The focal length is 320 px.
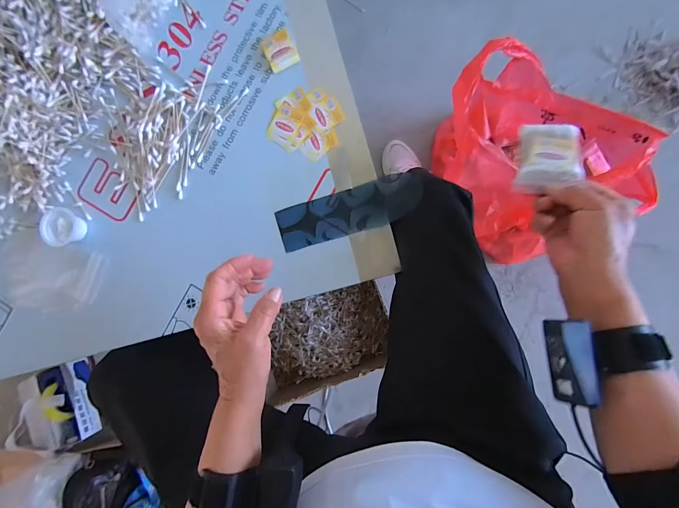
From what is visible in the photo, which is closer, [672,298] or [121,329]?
[121,329]

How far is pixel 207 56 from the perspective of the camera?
464mm

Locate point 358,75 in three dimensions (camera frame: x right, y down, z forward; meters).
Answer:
(0.055, -0.512, 0.924)

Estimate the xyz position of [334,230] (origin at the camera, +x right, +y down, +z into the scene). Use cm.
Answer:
(-0.8, -3.2, 43.3)

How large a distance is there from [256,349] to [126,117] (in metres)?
0.412

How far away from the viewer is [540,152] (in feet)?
1.154

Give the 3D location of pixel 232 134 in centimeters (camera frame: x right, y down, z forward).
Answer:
(-15.3, -17.0, 45.5)

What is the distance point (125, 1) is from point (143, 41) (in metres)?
0.069

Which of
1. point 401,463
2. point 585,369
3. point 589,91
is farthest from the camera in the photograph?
point 589,91

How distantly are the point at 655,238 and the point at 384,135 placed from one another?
0.823 m

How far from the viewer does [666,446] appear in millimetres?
239

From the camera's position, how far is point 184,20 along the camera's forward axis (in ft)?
1.538

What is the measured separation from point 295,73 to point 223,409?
16.71 inches

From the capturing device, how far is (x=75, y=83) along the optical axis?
456 millimetres

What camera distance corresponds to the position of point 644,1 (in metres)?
0.849

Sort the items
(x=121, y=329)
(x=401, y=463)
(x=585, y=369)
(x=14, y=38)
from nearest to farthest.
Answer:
(x=585, y=369) < (x=401, y=463) < (x=14, y=38) < (x=121, y=329)

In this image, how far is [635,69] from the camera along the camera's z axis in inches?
32.46

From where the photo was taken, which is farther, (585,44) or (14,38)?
(585,44)

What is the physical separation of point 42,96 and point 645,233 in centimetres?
139.3

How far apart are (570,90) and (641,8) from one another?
29.1cm

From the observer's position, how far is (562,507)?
31.4 centimetres

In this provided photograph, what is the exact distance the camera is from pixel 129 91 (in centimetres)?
46.5

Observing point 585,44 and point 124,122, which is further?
point 585,44
